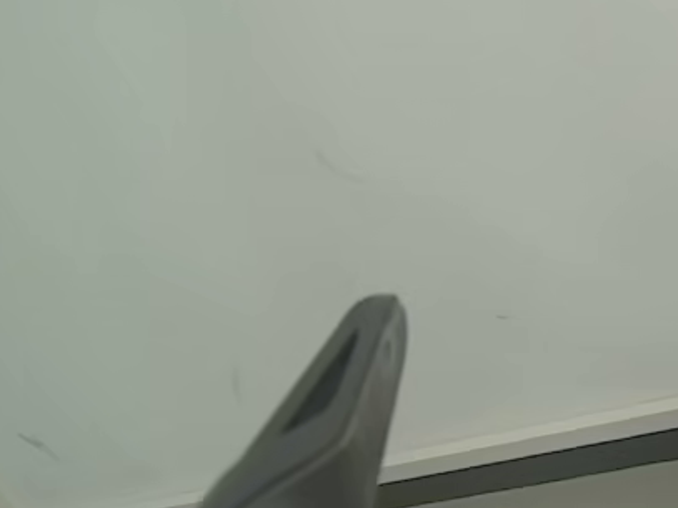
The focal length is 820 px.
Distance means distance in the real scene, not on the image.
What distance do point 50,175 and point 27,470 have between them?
40.7 centimetres

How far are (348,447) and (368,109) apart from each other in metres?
0.545

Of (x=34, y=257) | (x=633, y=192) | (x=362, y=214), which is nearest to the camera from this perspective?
(x=633, y=192)

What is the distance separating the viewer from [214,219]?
0.721 metres

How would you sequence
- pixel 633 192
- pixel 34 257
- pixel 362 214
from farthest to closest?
pixel 34 257 > pixel 362 214 > pixel 633 192

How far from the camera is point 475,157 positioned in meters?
0.609

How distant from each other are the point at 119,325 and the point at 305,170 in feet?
0.884

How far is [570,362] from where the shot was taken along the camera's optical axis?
0.686 metres

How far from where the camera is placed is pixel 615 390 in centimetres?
68.9

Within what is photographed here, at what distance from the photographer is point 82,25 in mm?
660

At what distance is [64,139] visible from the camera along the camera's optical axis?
723 mm

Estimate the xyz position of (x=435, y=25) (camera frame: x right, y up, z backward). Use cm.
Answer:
(6.5, 15.8, -56.5)

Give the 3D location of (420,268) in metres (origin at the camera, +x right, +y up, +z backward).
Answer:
(0.065, -0.012, -0.681)

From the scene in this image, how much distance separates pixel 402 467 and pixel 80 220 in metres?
0.360

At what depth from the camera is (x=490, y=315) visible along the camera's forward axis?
0.686 m

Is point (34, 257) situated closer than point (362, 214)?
No

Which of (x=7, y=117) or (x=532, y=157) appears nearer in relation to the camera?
(x=532, y=157)

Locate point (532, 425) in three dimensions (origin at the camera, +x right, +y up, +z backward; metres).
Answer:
(0.175, -0.161, -0.741)

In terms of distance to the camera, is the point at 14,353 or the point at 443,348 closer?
the point at 443,348

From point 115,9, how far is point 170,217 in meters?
0.172

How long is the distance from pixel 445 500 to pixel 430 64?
1.500 ft

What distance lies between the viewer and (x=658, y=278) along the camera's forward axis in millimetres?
611

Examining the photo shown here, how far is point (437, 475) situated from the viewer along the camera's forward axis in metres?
0.799
